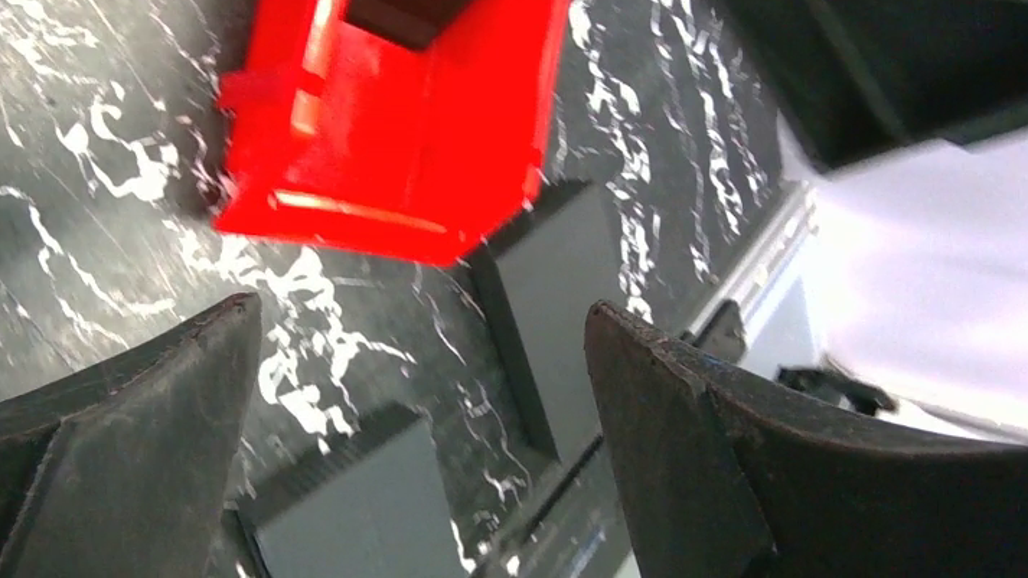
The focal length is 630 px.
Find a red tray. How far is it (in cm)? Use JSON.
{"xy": [384, 160], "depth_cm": 31.6}
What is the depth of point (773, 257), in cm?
64.0
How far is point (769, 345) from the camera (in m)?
0.658
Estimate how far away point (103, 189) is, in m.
0.238
